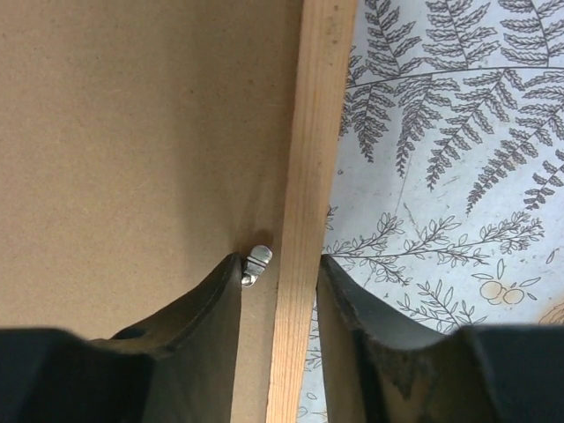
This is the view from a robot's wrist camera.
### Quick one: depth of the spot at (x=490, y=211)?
14.4cm

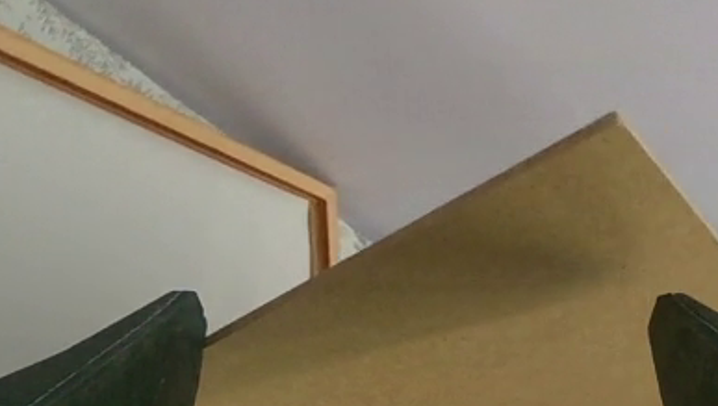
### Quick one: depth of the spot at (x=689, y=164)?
60.8cm

